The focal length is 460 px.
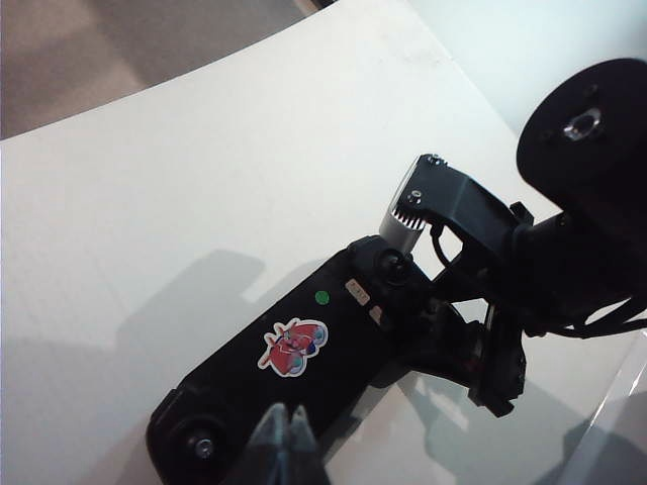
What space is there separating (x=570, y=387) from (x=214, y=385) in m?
0.309

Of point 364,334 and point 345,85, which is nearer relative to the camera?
point 364,334

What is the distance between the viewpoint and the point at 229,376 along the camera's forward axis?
27.0 centimetres

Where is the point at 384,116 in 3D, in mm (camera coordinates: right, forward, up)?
(51, 446, 124)

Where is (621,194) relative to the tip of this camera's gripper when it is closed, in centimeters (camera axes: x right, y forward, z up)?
(13.9, 11.2, 6.0)

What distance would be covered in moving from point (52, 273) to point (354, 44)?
350 mm

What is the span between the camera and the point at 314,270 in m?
0.350

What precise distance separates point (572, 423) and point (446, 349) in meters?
0.180

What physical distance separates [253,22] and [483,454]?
1.500 m

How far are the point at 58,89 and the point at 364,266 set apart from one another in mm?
1159

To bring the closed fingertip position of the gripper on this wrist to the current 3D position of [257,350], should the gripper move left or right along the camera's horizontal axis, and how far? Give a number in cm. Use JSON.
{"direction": "left", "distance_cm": 3.7}

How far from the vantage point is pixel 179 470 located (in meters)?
0.232

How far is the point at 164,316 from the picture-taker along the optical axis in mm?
296

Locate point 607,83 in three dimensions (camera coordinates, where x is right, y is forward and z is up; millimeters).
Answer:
(127, 213, 74)

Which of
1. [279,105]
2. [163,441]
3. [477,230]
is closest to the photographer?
[163,441]

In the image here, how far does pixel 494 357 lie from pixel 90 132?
309mm

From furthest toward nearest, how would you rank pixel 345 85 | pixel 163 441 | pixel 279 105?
pixel 345 85, pixel 279 105, pixel 163 441

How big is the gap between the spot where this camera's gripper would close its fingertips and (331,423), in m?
0.195

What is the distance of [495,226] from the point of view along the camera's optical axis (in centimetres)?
27.5

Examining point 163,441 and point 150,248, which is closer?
point 163,441

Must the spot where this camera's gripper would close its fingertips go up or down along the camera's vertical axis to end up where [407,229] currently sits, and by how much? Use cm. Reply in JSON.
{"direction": "up", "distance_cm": 4.6}

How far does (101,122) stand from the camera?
332 mm

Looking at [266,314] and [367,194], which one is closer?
[266,314]

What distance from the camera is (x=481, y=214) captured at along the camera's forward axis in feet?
0.894

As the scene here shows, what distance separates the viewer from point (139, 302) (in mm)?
294

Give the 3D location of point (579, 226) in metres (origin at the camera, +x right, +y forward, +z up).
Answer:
(0.129, 0.240, 0.009)

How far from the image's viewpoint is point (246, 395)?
26.7 centimetres
